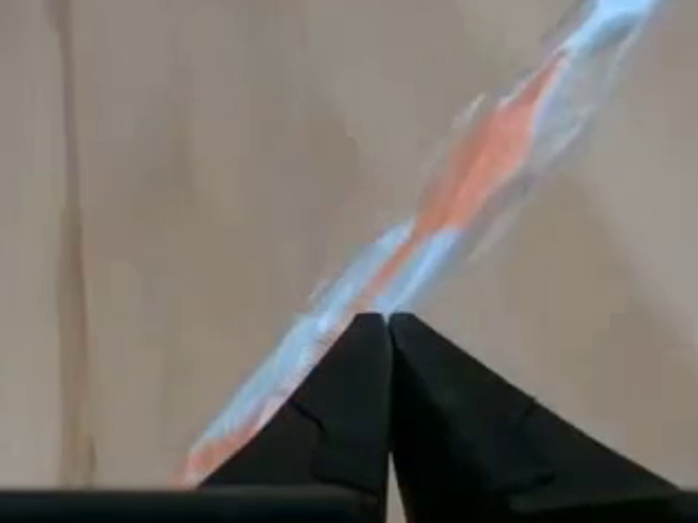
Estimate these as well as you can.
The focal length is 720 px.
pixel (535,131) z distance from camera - 27.4 centimeters.
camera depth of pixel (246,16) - 32.3 centimeters.
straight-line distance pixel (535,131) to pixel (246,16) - 14.4 centimeters.
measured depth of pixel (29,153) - 28.1 centimeters.
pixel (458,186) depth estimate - 26.1 centimeters.
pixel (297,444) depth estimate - 6.6 centimeters.
